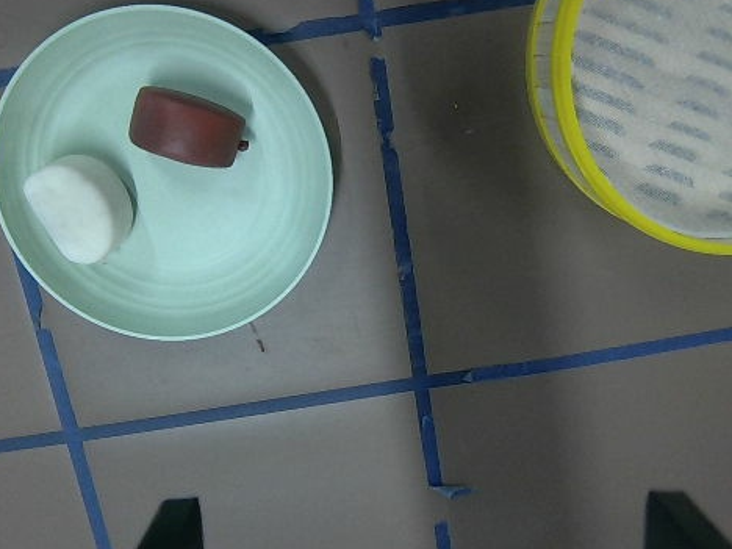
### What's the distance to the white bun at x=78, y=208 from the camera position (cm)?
41.3

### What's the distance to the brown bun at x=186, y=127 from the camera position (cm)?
40.0

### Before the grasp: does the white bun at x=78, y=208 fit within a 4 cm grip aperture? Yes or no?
no

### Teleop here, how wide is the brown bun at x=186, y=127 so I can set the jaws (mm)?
36

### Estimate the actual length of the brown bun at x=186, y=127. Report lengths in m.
0.066

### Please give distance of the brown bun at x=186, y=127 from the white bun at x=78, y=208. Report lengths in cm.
7.9

